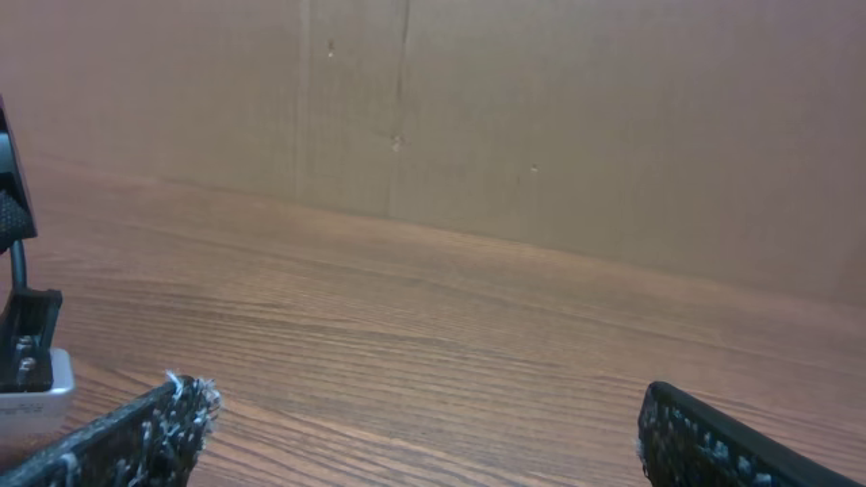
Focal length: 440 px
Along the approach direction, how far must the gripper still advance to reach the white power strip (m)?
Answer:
0.083
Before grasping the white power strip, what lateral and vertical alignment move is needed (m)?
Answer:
left: 0.191; down: 0.090
